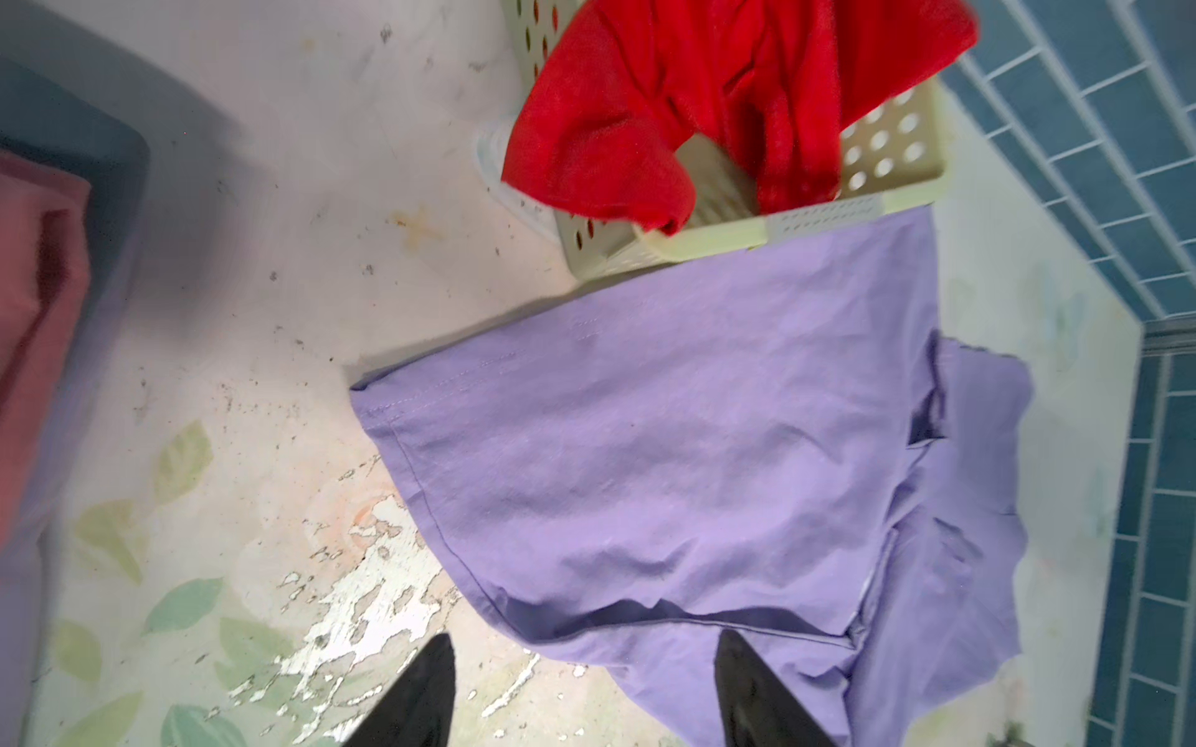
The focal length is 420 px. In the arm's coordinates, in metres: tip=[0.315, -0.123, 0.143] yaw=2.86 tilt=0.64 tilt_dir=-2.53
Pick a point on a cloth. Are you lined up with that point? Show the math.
Cloth: pixel (679, 452)
Spot straight below the gripper: (468, 511)
Offset right in the image ≈ 0.132 m
Offset up in the image ≈ 0.023 m
Image right, in the arm's axes = (cos(yaw), sin(yaw)) = (cos(2.86), sin(2.86)) = (-0.961, 0.278)
Image up, in the arm's axes = (-sin(yaw), cos(yaw)) = (-0.278, -0.961)
Move = offset right · image right + offset up · image up = 0.132 · (-0.961, 0.278) + 0.023 · (-0.278, -0.961) = (-0.133, 0.015) m
Target = tip + move = (0.315, -0.123) + (-0.133, 0.015) = (0.182, -0.108) m
Length of the move = √((-0.133)² + 0.015²) = 0.134 m
Lined up (within 0.02 m)? 0.134 ≥ 0.02, so no
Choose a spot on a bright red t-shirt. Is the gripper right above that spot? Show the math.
Bright red t-shirt: pixel (711, 97)
Spot straight below the gripper: (468, 511)
Offset right in the image ≈ 0.132 m
Offset up in the image ≈ 0.220 m
Image right, in the arm's axes = (cos(yaw), sin(yaw)) = (cos(2.86), sin(2.86)) = (-0.961, 0.278)
Image up, in the arm's axes = (-sin(yaw), cos(yaw)) = (-0.278, -0.961)
Move = offset right · image right + offset up · image up = 0.132 · (-0.961, 0.278) + 0.220 · (-0.278, -0.961) = (-0.188, -0.175) m
Target = tip + move = (0.315, -0.123) + (-0.188, -0.175) = (0.127, -0.298) m
Length of the move = √((-0.188)² + (-0.175)²) = 0.257 m
Lined up (within 0.02 m)? 0.257 ≥ 0.02, so no
